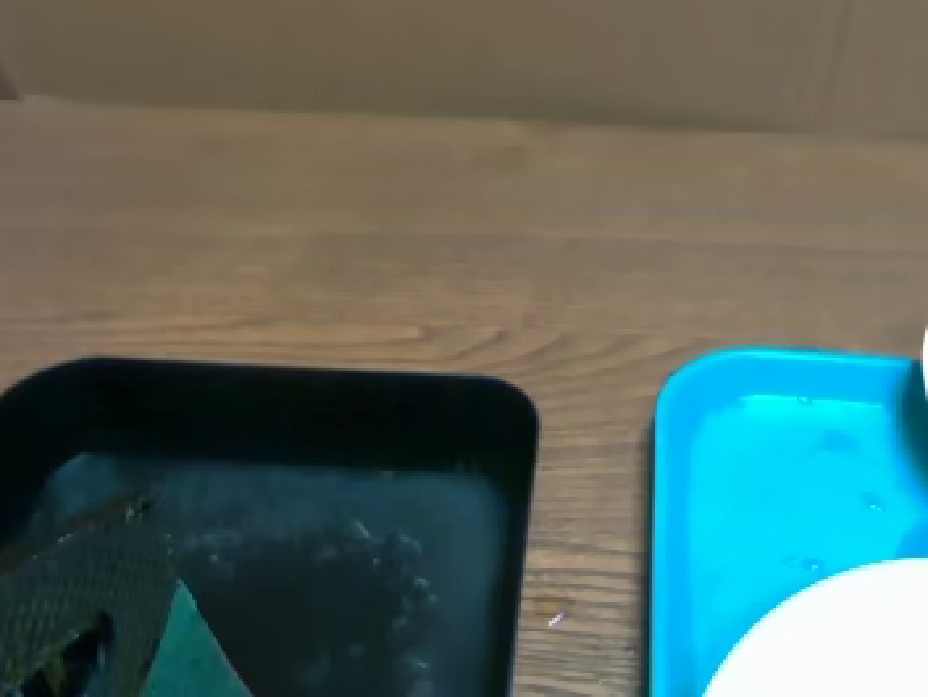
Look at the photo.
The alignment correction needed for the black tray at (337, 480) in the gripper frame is 9.3 cm to the left and 15.0 cm down.
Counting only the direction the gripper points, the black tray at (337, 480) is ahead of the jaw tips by 17.3 cm.
